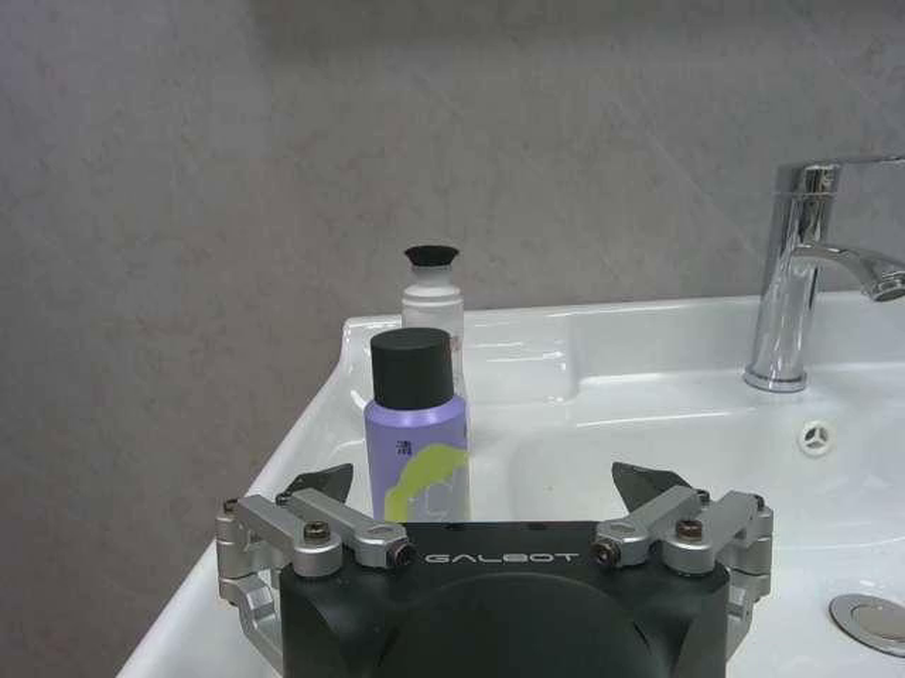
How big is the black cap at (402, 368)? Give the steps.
Physical span ≈ 3.0 cm
Endpoints: (372, 371), (450, 365)
Span in pixels = sqrt((450 - 372)^2 + (371 - 365)^2) = 78 px
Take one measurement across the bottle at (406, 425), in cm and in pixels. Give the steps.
Physical span ≈ 3.9 cm
Endpoints: (365, 427), (465, 423)
Span in pixels = sqrt((465 - 365)^2 + (427 - 423)^2) = 100 px
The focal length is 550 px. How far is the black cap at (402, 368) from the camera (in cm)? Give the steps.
Distance from the camera = focal length * physical span / span in pixels = 550 * 3.0 / 78 = 21.2 cm
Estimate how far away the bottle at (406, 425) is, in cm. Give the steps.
Distance from the camera = focal length * physical span / span in pixels = 550 * 3.9 / 100 = 21.4 cm
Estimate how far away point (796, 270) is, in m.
0.436
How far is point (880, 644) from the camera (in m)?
0.357
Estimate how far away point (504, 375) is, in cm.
48.6
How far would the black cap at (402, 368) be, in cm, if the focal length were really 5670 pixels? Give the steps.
Distance from the camera = focal length * physical span / span in pixels = 5670 * 3.0 / 78 = 218.1 cm
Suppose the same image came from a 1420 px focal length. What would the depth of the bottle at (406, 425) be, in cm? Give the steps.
Distance from the camera = focal length * physical span / span in pixels = 1420 * 3.9 / 100 = 55.4 cm
